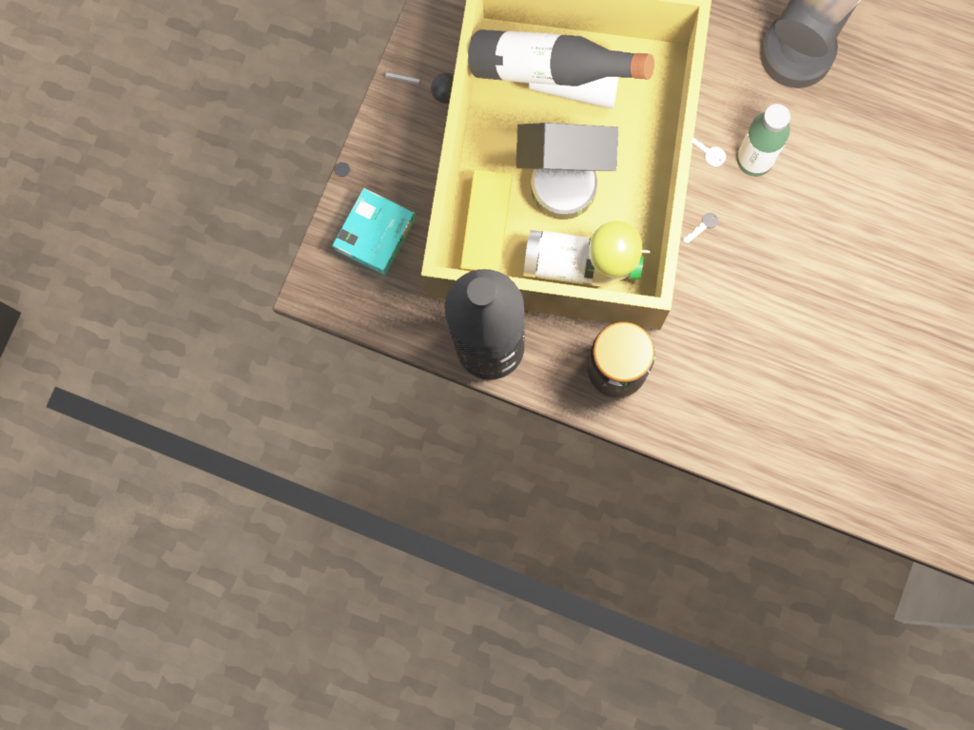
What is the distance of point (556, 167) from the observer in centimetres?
155.7

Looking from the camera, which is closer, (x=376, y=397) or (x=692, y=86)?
(x=692, y=86)

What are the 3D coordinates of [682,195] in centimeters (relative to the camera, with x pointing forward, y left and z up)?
(156.9, -23.6, 20.5)

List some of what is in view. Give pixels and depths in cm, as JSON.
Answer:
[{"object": "box", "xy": [567, 146], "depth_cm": 155.8}, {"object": "jar", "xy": [620, 359], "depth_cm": 153.6}]

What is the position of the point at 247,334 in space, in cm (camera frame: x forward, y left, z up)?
(255.2, 46.9, 6.1)

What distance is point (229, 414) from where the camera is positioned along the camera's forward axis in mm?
2526

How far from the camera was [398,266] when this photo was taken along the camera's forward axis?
1689 mm

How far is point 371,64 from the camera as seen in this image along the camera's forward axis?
2.640 metres

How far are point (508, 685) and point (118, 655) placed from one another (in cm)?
73.7

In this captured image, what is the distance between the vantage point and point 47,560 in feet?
8.168

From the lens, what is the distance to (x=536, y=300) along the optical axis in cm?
160.6

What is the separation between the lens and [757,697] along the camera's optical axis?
2.403 metres

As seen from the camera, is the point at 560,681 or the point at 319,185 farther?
the point at 319,185

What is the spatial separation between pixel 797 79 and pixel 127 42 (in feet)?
5.024

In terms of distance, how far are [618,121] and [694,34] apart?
0.496ft

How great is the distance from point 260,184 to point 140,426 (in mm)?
1534

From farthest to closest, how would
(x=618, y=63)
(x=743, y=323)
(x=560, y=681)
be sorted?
(x=560, y=681), (x=743, y=323), (x=618, y=63)

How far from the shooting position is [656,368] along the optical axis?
165.5 cm
